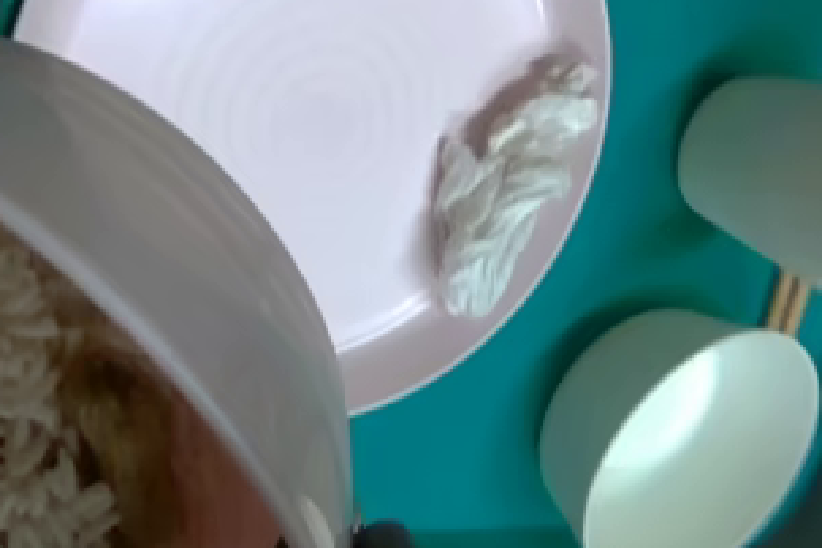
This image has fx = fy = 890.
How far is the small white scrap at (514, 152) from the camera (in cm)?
28.1
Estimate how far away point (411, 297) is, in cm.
29.4
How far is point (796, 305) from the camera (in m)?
0.400
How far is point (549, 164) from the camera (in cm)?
28.3
